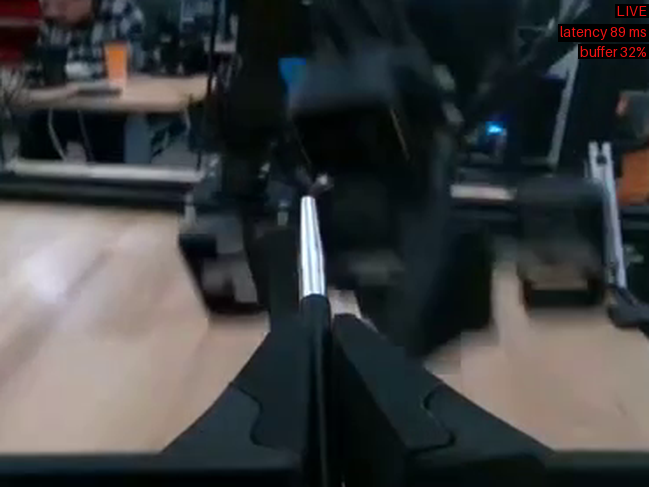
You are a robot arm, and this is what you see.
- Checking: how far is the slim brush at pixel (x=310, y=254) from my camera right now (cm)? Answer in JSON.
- {"answer_cm": 12.4}
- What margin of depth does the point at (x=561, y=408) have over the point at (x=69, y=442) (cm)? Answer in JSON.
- {"answer_cm": 6.3}
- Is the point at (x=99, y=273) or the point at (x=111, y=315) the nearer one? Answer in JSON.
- {"answer": "point at (x=111, y=315)"}
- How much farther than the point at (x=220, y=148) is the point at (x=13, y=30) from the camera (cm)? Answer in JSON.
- {"answer_cm": 329.1}
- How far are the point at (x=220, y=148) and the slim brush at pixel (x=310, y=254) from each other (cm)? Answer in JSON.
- {"answer_cm": 54.0}
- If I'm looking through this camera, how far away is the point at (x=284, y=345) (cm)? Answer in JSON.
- {"answer_cm": 9.0}
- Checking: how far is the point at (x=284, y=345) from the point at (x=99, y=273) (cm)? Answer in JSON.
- {"answer_cm": 46.0}
